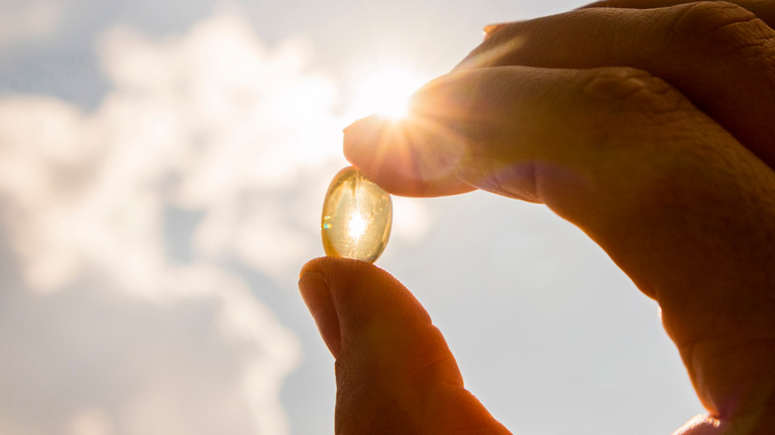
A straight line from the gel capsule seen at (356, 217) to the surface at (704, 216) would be five centimetres long.
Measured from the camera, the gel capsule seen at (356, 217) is nine centimetres away.
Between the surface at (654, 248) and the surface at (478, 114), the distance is two centimetres.
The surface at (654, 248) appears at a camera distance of five centimetres.
